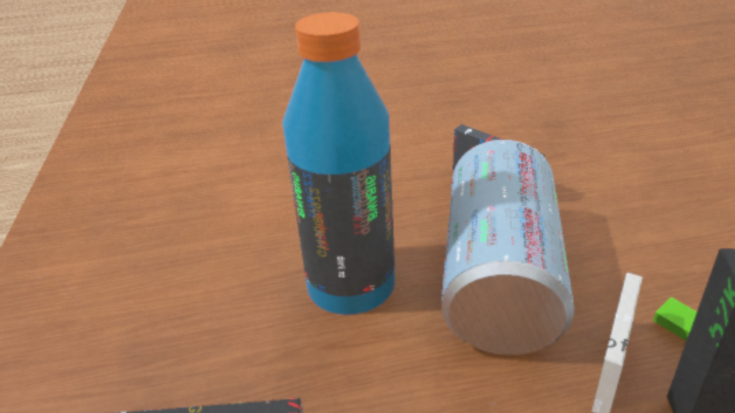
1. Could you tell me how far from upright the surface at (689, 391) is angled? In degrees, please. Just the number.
0
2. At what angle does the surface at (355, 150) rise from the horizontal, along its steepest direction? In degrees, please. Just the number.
90
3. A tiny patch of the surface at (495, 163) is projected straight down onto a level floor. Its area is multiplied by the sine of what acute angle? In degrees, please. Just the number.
78
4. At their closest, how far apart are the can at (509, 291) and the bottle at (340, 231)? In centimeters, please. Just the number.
3.1
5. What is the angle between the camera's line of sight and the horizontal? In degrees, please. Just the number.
37
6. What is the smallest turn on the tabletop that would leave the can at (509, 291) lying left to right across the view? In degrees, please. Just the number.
80
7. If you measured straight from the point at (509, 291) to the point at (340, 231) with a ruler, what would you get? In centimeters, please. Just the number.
9.1
